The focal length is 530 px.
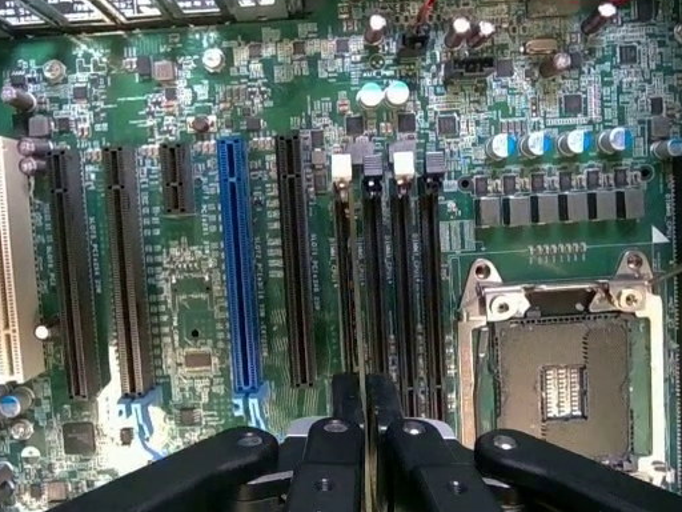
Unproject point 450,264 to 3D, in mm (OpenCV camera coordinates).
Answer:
(41, 3, 196)

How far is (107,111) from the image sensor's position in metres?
0.188

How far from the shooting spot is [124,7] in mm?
183

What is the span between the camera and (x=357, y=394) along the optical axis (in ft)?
0.446

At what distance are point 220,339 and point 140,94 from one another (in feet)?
0.314

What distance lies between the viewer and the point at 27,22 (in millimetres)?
179

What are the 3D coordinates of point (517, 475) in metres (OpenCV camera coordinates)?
(0.032, 0.040, 0.096)

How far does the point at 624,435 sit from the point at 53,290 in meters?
0.222

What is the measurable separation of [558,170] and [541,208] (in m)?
0.017

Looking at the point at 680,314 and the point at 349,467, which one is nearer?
the point at 349,467

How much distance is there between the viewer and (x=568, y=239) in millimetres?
197

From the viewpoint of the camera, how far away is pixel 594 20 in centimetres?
18.3

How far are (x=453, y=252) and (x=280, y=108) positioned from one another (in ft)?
0.272

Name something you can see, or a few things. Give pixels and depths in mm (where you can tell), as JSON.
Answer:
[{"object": "ram", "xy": [366, 398]}, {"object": "motherboard", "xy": [201, 316], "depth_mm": 196}]

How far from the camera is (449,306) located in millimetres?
198

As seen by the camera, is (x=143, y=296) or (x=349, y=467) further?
(x=143, y=296)

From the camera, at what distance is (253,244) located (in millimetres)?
194

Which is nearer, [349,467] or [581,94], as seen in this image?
[349,467]
